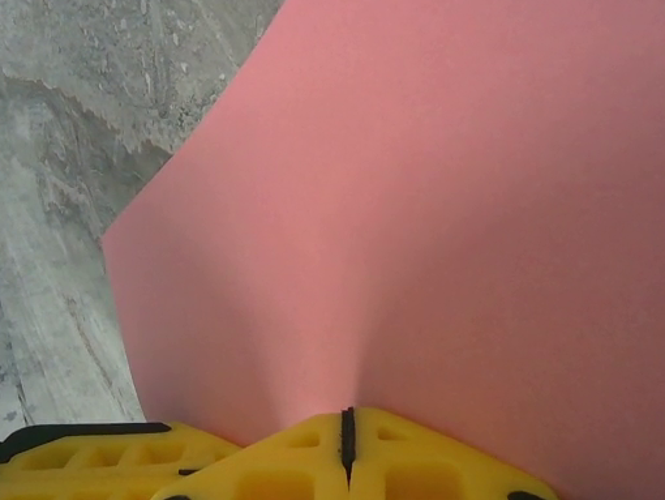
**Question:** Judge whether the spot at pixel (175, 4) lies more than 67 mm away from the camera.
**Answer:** Yes

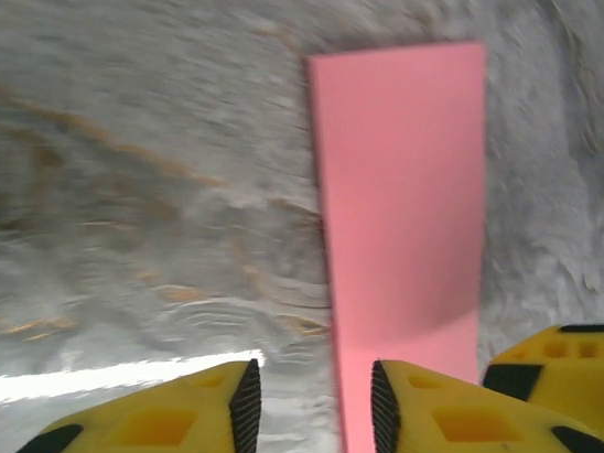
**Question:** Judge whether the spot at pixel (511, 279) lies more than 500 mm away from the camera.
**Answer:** No

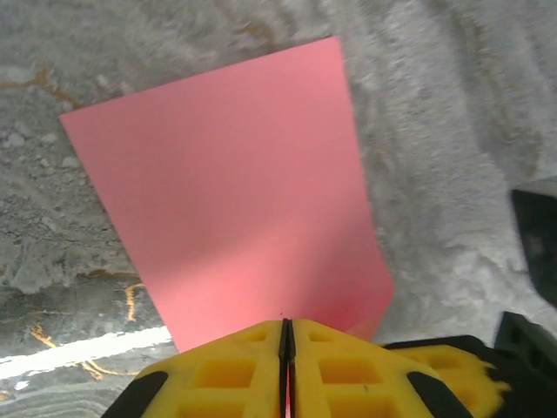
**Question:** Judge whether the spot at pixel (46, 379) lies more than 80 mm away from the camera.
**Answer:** Yes

